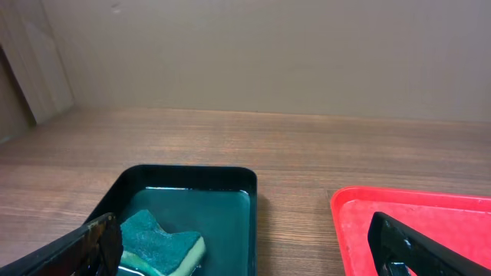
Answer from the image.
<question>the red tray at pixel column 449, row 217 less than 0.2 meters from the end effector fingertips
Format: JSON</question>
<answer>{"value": false}</answer>
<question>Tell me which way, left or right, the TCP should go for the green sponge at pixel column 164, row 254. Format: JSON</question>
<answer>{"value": "left"}</answer>
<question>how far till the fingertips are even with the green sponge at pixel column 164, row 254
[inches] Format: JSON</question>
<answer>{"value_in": 3.8}</answer>
